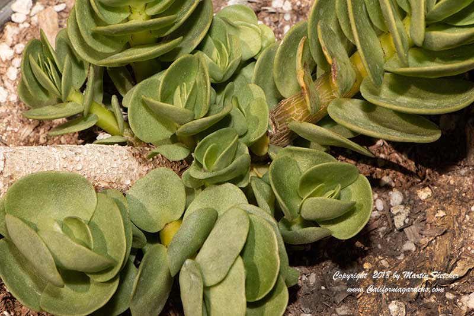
measured depth of the succulent stem at pixel (324, 94) ... 276 millimetres
the spot at pixel (249, 56) distance to camera ... 300 millimetres
sensor-to-spot at pixel (433, 271) distance ... 310 millimetres
camera proximity the spot at pixel (32, 11) vs the spot at pixel (462, 87) ... the spot at pixel (462, 87)
distance between the thick fleshy leaf at pixel (382, 122) and the succulent stem at pixel (324, 94) ... 23 millimetres
camera range to the leaf rosette at pixel (318, 195) ... 265 millimetres
Euclidean distance the leaf rosette at pixel (318, 195) to the spot at pixel (433, 271) ... 75 millimetres
distance between the spot at pixel (249, 56) and the spot at pixel (32, 11) ... 116 millimetres
